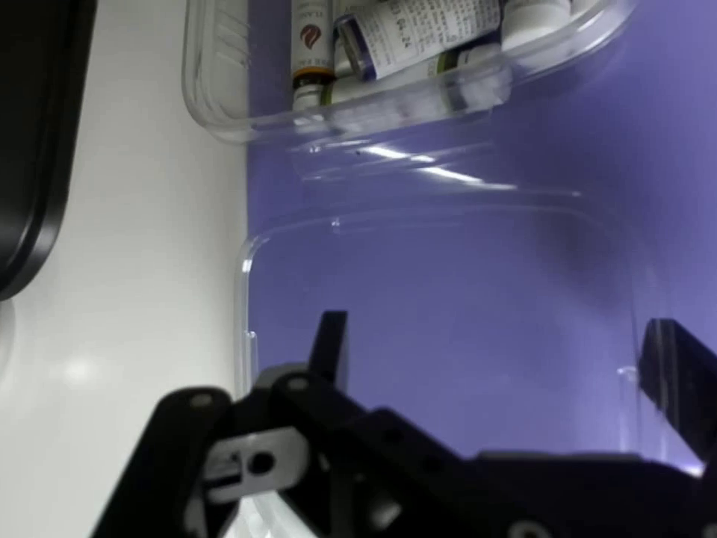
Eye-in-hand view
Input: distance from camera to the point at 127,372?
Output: ~337 mm
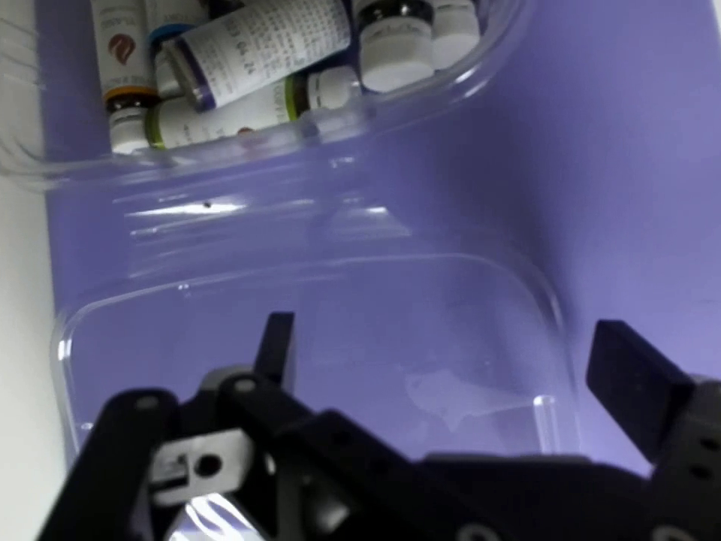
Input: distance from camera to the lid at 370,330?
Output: ~199 mm
